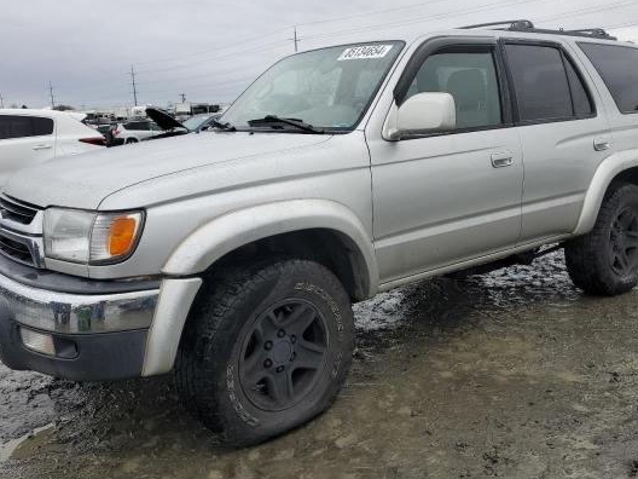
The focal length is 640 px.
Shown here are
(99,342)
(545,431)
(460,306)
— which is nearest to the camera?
(99,342)

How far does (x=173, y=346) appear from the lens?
2511 mm

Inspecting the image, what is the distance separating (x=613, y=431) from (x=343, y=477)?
1245 mm

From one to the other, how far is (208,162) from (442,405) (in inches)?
64.0

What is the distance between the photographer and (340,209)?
2947 mm

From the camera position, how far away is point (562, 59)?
168 inches

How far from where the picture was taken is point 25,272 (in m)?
2.67

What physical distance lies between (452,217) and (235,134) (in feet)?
4.09

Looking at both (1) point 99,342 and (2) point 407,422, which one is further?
(2) point 407,422

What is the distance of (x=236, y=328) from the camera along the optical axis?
2633mm

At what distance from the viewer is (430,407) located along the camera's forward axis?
315cm

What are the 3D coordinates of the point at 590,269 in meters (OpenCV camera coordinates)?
(1.91, 0.21, 4.49)

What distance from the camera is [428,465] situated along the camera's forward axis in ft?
8.67

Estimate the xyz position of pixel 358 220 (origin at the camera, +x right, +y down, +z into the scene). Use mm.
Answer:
(185, -88, 3022)

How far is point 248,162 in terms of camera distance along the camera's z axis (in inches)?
109

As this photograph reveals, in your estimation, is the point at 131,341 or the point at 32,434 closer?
the point at 131,341

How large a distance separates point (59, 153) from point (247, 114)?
626 cm

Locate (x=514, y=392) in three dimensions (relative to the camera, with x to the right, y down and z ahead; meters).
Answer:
(1.00, 0.78, 3.27)

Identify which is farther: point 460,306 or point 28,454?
point 460,306

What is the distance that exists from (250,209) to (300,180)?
0.31 m

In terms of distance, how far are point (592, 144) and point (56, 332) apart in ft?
11.3

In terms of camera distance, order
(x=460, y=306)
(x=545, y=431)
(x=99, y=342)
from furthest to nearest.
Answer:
1. (x=460, y=306)
2. (x=545, y=431)
3. (x=99, y=342)

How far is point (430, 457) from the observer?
8.84 ft
